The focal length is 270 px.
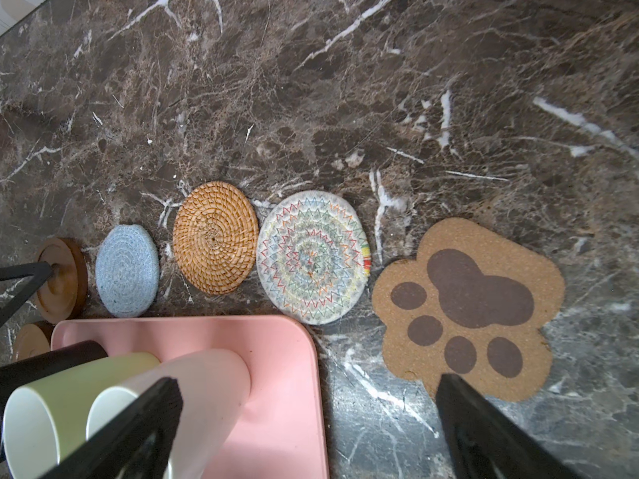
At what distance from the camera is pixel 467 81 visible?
0.20m

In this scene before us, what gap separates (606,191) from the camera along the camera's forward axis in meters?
0.17

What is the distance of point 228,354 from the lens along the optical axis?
250mm

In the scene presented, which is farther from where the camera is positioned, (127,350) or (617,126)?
(127,350)

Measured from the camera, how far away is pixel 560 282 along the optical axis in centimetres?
17.8

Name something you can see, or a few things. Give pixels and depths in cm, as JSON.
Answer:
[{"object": "paw", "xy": [466, 306], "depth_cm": 19.5}, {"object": "pink cup", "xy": [208, 381], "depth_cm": 20.8}]

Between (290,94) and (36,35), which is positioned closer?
(290,94)

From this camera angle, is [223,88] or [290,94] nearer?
[290,94]

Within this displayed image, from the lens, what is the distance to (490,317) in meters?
0.19

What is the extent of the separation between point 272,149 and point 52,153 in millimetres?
359

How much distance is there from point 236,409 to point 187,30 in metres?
0.36

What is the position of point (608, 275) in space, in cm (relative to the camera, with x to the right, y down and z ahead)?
(17.9, 2.1, 17.5)

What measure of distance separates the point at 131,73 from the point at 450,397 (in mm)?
422

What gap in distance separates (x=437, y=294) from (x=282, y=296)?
126 millimetres

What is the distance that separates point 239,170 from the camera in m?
0.26

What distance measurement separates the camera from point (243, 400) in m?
0.24

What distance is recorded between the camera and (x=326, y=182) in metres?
0.23

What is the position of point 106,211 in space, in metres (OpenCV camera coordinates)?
(-0.271, -0.034, 0.329)
